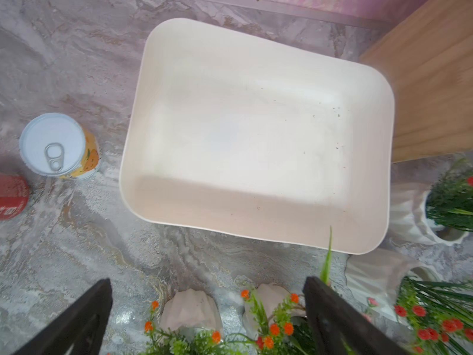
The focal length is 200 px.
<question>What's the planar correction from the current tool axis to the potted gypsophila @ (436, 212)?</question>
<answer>Right by 0.325m, then down by 0.085m</answer>
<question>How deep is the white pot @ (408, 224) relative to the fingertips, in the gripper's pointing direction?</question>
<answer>0.169m</answer>
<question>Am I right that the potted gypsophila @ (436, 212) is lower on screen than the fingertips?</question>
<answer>No</answer>
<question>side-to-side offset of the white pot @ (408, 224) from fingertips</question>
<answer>Right by 0.298m</answer>
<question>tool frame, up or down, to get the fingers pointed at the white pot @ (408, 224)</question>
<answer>Down</answer>
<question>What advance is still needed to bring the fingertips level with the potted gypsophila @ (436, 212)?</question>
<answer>0.167m</answer>
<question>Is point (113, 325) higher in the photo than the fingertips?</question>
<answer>No</answer>
